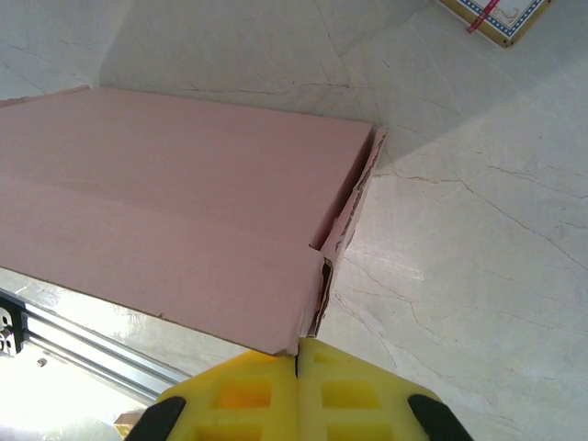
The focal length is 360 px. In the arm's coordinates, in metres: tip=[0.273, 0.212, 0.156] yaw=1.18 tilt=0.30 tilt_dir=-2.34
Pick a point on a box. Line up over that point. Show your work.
Box: pixel (165, 202)
Going straight down, the gripper lands at: (359, 201)
Error right in the picture ≈ -0.048 m
Error up in the picture ≈ 0.032 m
Picture right, in the arm's axes = (cos(yaw), sin(yaw)) = (cos(1.18), sin(1.18)) = (0.381, 0.925)
Picture up, in the arm's axes = (-sin(yaw), cos(yaw)) = (-0.925, 0.381)
Move = error right * picture right + error up * picture up = -0.048 * (0.381, 0.925) + 0.032 * (-0.925, 0.381) = (-0.048, -0.032) m
Goal = tip + move = (0.273, 0.212) + (-0.048, -0.032) = (0.225, 0.180) m
Length of the move = sqrt((-0.048)^2 + (-0.032)^2) = 0.058 m
Lined up already (within 0.02 m)? 0.058 >= 0.02, so no
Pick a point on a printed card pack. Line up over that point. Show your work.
Printed card pack: pixel (496, 16)
Going straight down, the gripper lands at: (359, 201)
Error right in the picture ≈ 0.058 m
Error up in the picture ≈ 0.094 m
Picture right, in the arm's axes = (cos(yaw), sin(yaw)) = (cos(1.18), sin(1.18)) = (0.381, 0.925)
Picture up, in the arm's axes = (-sin(yaw), cos(yaw)) = (-0.925, 0.381)
Move = error right * picture right + error up * picture up = 0.058 * (0.381, 0.925) + 0.094 * (-0.925, 0.381) = (-0.065, 0.089) m
Goal = tip + move = (0.273, 0.212) + (-0.065, 0.089) = (0.208, 0.301) m
Length of the move = sqrt((-0.065)^2 + 0.089^2) = 0.110 m
Lined up already (within 0.02 m)? 0.110 >= 0.02, so no
